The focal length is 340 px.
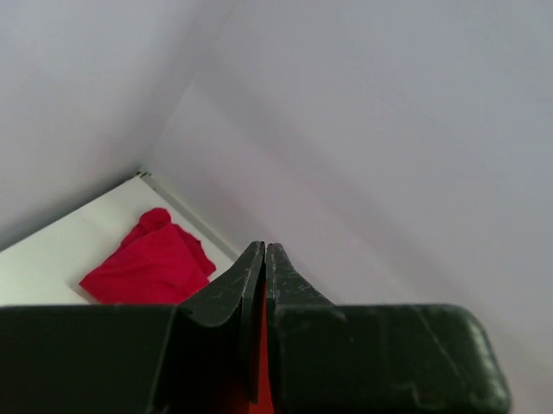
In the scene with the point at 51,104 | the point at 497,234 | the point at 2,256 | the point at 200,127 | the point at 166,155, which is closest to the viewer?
the point at 51,104

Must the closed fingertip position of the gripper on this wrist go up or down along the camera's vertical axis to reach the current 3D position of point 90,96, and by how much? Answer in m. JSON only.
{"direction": "up", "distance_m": 0.150}

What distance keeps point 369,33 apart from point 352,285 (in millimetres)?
456

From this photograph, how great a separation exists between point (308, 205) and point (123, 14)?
1.352 ft

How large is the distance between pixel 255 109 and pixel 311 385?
586 mm

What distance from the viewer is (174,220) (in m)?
0.67

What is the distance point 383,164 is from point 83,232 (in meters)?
0.49

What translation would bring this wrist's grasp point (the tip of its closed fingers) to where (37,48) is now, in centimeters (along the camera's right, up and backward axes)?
(-19.7, 15.3, -13.1)

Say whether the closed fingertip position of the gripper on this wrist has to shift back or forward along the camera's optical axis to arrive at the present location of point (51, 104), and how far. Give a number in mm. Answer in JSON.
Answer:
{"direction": "forward", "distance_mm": 197}

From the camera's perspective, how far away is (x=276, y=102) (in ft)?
1.85

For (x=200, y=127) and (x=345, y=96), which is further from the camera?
(x=200, y=127)

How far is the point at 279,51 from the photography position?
524mm

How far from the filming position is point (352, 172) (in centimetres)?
57.7

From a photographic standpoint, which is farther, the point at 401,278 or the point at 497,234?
the point at 401,278

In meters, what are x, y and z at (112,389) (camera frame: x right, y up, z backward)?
(-0.014, -0.015, -0.029)

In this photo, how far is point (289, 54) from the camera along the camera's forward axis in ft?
1.71

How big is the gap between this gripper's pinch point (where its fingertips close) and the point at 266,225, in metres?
0.54

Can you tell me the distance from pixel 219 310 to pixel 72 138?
17.49 inches

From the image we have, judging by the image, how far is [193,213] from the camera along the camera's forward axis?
2.374 feet

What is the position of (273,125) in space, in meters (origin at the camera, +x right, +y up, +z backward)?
(-0.009, 0.150, -0.585)

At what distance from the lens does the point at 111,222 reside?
576 millimetres

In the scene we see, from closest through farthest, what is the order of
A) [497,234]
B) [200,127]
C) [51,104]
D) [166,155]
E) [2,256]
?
1. [51,104]
2. [2,256]
3. [497,234]
4. [200,127]
5. [166,155]

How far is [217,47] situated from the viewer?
550 mm

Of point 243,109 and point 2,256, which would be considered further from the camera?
point 243,109

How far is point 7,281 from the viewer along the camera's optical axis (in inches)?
16.80

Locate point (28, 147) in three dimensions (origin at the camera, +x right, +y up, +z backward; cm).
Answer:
(-27.4, 7.1, -36.7)

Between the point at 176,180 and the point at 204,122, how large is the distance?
152 mm
